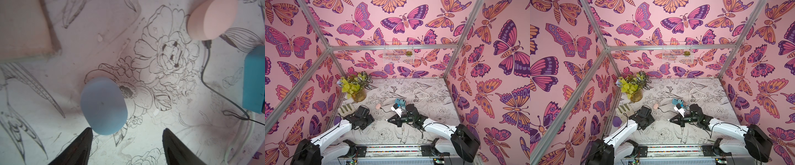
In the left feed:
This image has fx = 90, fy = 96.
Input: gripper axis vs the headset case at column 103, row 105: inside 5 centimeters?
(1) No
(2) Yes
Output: (2)
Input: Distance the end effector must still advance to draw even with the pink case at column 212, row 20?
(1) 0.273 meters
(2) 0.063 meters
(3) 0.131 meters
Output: (2)
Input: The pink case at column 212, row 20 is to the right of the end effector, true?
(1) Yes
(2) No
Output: (1)
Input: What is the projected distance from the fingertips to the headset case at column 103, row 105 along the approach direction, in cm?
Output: 0.6 centimeters
